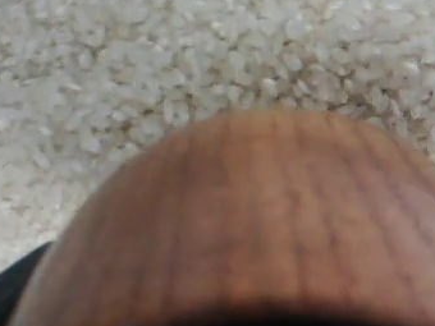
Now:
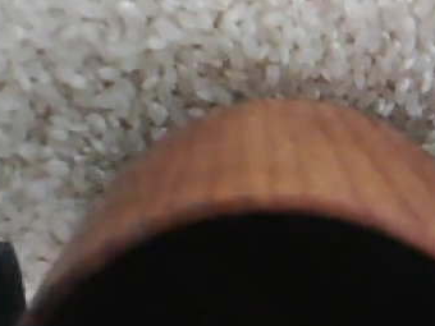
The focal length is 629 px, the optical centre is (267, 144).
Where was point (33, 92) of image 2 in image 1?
[172, 124]
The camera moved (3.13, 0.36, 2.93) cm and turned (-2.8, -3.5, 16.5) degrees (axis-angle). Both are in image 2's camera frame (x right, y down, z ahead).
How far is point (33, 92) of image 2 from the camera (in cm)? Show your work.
Match in image 1: (172, 124)
Lens distortion: small
Without the rotation = (172, 124) rotated by (2.8, 3.5, -16.5) degrees = (204, 116)
Parallax in x = 204 - 33 = 171 px
Pixels from centre = 204 - 267 = -63 px
Depth = (focal length * move right - pixels from centre * move ahead) / parallax = (629 * 3.13 - (-63) * 2.93) / 171 = (1968.77 - (-184.59)) / 171 = 2153.36 / 171 = 12.6 cm
